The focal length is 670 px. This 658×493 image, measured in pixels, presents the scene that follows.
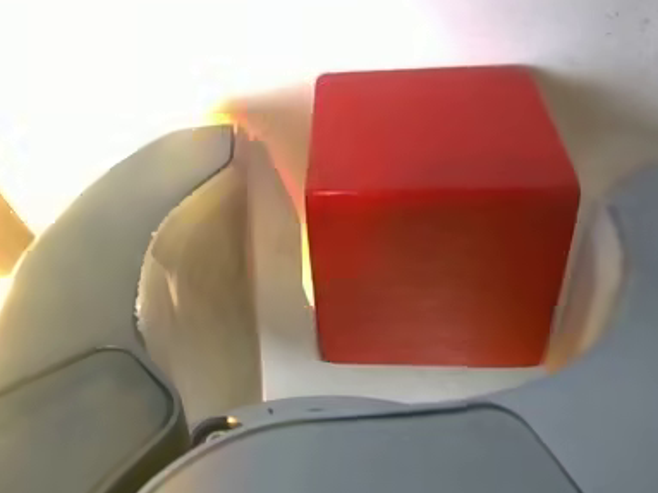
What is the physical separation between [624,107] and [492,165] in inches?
1.84

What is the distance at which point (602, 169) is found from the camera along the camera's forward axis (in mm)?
145

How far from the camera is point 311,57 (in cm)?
13.0

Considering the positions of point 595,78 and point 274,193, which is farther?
point 274,193

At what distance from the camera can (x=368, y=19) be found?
125 millimetres

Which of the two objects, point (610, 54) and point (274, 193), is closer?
point (610, 54)

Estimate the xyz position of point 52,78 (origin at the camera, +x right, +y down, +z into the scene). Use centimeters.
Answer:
(-5.9, -3.6, 13.5)

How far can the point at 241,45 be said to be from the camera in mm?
129

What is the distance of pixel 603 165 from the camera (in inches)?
5.69

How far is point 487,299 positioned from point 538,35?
51mm

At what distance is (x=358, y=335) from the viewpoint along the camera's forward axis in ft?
0.393

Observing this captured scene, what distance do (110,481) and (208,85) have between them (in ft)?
0.301

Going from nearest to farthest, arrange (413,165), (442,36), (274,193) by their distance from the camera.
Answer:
1. (413,165)
2. (442,36)
3. (274,193)

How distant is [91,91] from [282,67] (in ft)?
0.137

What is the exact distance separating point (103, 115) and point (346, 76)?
0.175 feet

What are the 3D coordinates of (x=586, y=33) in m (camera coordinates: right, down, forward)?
(0.047, -0.039, 0.126)

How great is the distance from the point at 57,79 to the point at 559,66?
3.97 inches

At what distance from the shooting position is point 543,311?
4.44 inches

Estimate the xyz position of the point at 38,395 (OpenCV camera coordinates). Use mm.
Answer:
(-31, 16, 69)

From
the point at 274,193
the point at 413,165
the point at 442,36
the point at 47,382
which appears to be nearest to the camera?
the point at 47,382

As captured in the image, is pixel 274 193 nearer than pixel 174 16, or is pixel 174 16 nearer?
pixel 174 16

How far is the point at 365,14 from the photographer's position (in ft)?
0.408

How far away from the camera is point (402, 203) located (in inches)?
4.05
